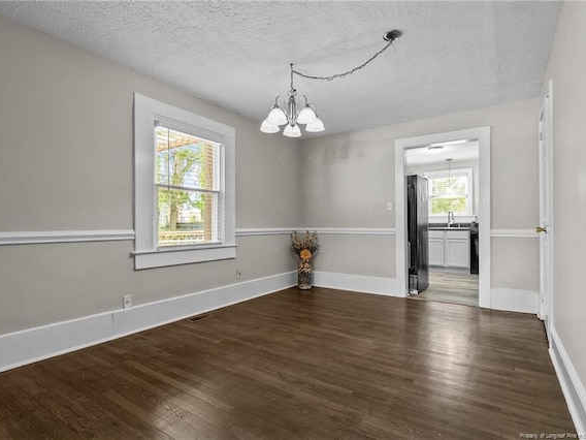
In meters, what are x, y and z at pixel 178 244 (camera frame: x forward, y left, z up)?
(3.52, 1.22, -0.26)

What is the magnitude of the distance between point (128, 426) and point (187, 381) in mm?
477

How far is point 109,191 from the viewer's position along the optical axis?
2.90m

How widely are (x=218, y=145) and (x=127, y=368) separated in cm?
260

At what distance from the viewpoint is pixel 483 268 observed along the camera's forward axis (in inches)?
152

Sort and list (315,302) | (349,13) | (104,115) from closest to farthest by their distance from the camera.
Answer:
(349,13) < (104,115) < (315,302)

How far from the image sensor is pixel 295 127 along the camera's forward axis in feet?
10.1

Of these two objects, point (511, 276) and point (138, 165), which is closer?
point (138, 165)

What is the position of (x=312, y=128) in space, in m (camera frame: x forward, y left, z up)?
(2.92, -0.17, 0.82)

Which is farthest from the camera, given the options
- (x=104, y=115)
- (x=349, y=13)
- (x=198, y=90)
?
(x=198, y=90)

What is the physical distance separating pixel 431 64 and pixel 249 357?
2.92 metres

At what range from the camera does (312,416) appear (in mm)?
1697

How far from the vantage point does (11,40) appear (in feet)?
7.68

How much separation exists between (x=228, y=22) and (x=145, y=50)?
0.85 meters

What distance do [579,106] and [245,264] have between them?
3.61 meters

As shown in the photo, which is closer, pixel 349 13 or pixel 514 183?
pixel 349 13

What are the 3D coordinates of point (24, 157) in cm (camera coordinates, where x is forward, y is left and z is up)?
(240, 195, 45)

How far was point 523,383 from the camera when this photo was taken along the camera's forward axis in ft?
6.53

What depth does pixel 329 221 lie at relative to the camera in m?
5.18

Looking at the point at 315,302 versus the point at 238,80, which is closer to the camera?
the point at 238,80

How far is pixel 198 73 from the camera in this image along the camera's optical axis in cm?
309

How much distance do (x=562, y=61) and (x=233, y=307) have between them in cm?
372

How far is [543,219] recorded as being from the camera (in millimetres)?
3031
